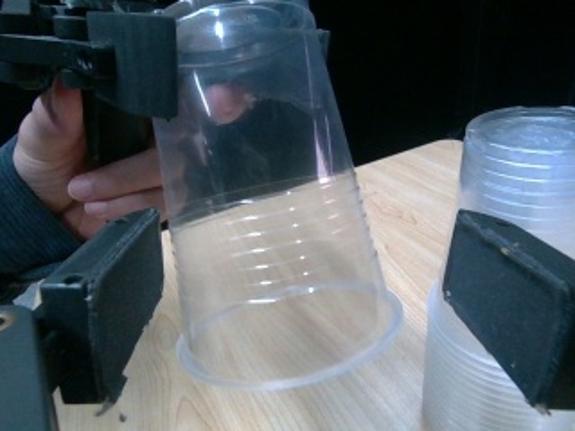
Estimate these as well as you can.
> Judging by depth only, is the surface at [566, 273] nearer to the viewer than the surface at [61, 58]? True or false?
True.
> What is the Euclidean distance between the surface at [539, 76] and the surface at [74, 24]?
Approximately 150.6 cm.
> From this vantage point, how far off is the surface at [110, 315]?
Somewhere near 6.9 cm.
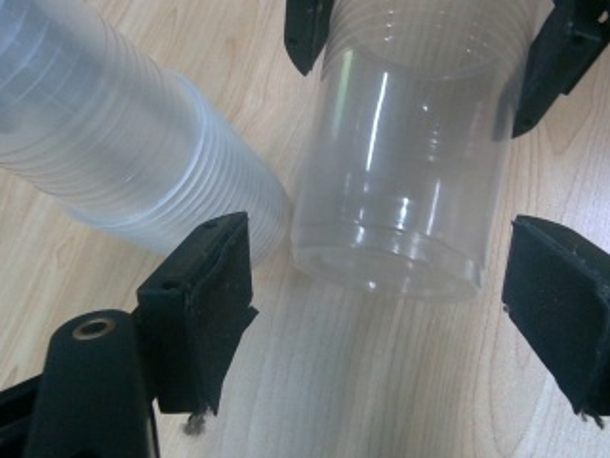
> Judging by depth only, is the surface at [109, 231] nearer to the viewer than the surface at [20, 69]? True or false?
False.
> What is the Euclidean distance between the surface at [20, 69] and the surface at [182, 189]?
Approximately 6.2 cm.
> From this vantage point, how far off is the surface at [347, 205]?
Somewhere near 10.5 cm.
